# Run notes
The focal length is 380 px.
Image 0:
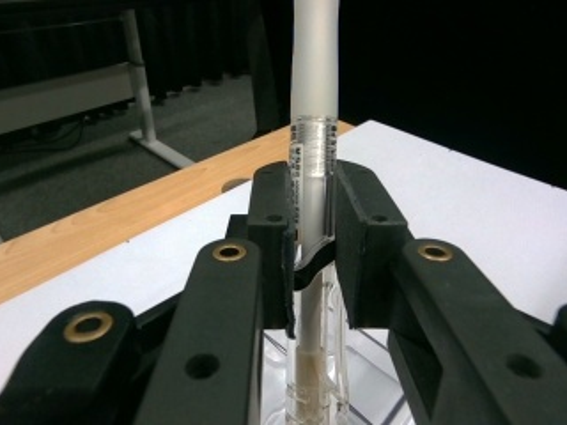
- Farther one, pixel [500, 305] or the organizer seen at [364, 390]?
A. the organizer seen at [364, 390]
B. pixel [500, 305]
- A
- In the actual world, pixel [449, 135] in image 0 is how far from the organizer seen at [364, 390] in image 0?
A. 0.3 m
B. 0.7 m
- B
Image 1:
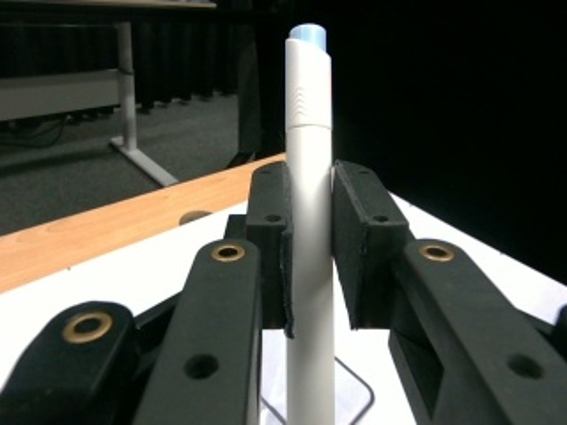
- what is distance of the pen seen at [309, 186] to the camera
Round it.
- 0.1 m
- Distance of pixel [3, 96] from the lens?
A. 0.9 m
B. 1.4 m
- B
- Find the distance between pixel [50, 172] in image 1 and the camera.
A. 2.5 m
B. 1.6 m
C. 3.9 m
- B
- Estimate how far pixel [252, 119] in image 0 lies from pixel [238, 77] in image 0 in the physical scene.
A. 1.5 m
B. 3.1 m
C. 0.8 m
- C
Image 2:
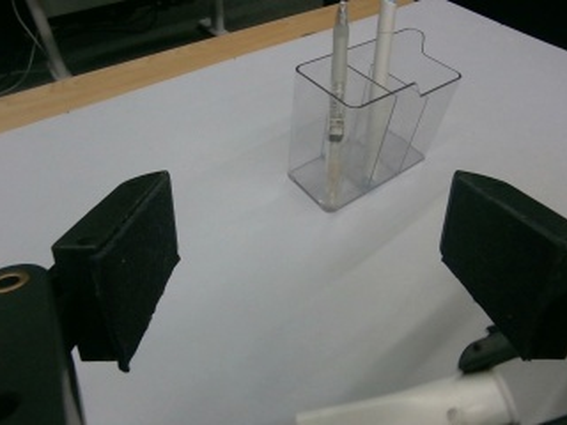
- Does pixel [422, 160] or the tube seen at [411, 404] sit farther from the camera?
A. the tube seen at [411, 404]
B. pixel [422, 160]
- B
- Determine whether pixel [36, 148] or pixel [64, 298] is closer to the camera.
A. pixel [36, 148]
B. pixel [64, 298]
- B
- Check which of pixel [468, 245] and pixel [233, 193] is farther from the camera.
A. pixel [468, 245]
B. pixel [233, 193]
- B
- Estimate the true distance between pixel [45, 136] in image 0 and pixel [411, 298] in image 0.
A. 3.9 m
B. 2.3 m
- B
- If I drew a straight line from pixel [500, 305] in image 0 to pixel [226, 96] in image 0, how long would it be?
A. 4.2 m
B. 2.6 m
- B
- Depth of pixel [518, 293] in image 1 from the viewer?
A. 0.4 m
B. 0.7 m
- A
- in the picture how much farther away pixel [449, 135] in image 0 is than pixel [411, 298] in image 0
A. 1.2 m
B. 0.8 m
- B
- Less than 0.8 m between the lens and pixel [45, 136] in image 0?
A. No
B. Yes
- A
